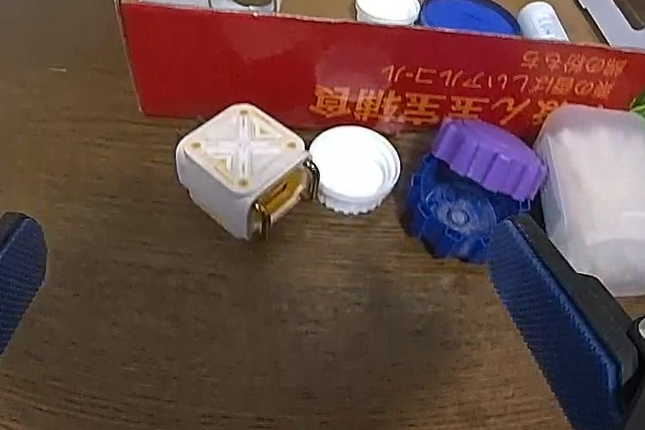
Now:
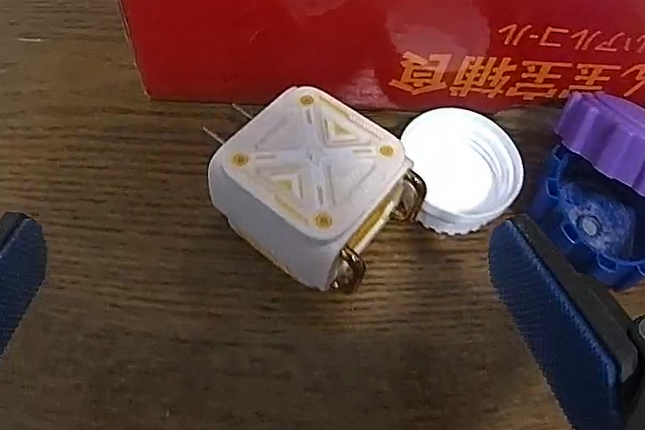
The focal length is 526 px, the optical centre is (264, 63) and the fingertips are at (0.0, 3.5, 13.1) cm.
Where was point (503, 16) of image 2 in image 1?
[394, 62]
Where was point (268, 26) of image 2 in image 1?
[226, 67]
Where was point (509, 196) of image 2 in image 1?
[388, 188]
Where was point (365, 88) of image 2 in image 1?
[295, 111]
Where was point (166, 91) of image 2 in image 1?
[155, 109]
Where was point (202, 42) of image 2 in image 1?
[181, 74]
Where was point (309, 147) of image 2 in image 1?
[240, 140]
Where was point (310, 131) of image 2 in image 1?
[243, 131]
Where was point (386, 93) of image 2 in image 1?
[309, 115]
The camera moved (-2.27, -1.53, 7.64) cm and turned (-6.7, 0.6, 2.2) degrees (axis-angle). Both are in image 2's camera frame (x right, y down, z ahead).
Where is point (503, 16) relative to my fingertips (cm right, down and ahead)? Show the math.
Same point in image 1: (394, 62)
Lens distortion: too large to triangulate
Depth by eye ≈ 14.3 cm
Right of the camera ≈ 7.0 cm
Down from the camera ≈ -1.4 cm
From the fingertips = (right, down, depth) - fingertips = (7.0, -1.4, 14.3) - (0.0, 3.5, 13.1) = (7.0, -4.9, 1.2) cm
If I closed now, would that point be between the fingertips? no
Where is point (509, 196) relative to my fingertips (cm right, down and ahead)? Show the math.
Same point in image 1: (388, 188)
Lens distortion: too large to triangulate
Depth by eye ≈ 14.2 cm
Right of the camera ≈ 7.4 cm
Down from the camera ≈ 4.0 cm
From the fingertips = (right, down, depth) - fingertips = (7.4, 4.0, 14.2) - (0.0, 3.5, 13.1) = (7.4, 0.5, 1.1) cm
If I closed now, would that point be between the fingertips? no
